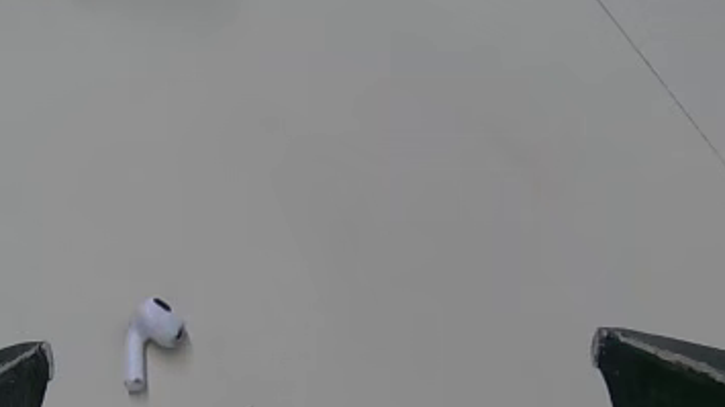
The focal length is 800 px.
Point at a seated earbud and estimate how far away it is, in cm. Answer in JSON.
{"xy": [158, 326], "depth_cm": 24.1}
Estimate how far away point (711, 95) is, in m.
0.348
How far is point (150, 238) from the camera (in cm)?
26.9
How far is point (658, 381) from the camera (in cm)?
9.0
